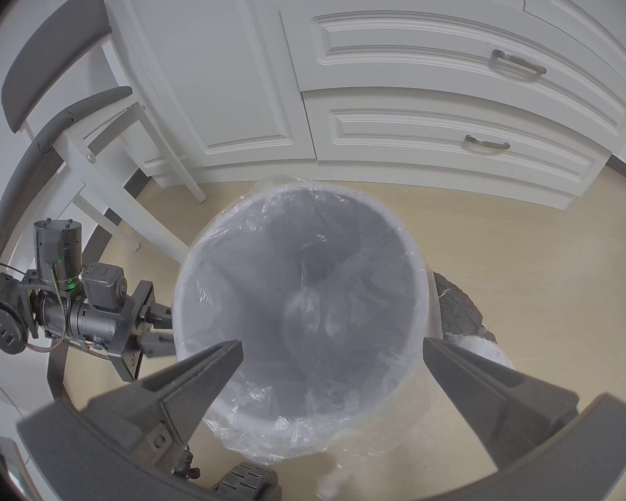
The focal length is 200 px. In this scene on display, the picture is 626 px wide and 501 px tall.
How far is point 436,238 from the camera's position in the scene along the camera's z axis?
0.394 m

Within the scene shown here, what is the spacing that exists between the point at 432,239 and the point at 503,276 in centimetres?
18.4

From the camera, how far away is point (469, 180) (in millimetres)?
399

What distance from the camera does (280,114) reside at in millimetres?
388

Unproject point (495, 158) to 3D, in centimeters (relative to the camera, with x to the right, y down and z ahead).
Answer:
(41.4, -21.0, 31.1)

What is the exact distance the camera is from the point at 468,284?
0.328m

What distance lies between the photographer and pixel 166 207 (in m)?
0.689

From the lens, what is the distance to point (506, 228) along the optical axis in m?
0.357

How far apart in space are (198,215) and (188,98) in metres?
0.361

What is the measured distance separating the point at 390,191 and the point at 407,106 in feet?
0.733

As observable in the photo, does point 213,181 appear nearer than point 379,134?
No

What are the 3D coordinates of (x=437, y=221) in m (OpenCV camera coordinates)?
(0.297, -0.068, 0.413)

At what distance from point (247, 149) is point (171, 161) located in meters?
0.240

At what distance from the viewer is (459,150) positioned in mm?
337

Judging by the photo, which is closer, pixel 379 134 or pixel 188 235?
pixel 379 134

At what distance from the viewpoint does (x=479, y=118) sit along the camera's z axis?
0.851 ft

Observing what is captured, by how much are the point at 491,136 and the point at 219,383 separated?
0.543 metres

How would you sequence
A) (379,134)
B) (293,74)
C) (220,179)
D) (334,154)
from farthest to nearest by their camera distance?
(220,179) > (334,154) > (379,134) > (293,74)

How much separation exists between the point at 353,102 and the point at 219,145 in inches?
15.64

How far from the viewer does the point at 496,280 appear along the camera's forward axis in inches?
12.35

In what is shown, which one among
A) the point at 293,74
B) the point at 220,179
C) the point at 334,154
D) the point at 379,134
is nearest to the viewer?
the point at 293,74

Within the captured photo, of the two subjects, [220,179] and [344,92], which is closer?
[344,92]

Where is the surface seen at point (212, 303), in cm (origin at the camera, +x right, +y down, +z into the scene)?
(-11.6, 6.1, 21.2)
